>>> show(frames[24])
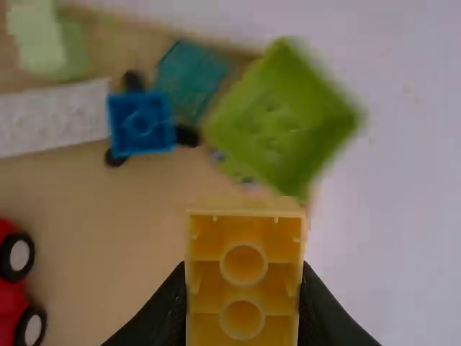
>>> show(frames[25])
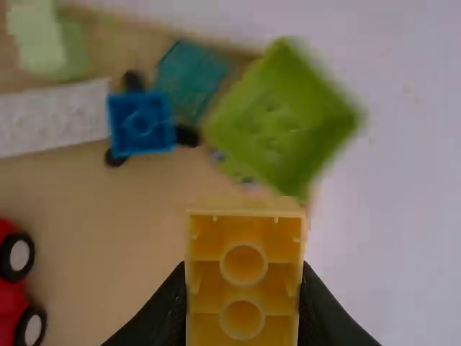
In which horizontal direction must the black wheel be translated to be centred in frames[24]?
Right
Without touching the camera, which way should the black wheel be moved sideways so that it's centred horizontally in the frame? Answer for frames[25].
Right
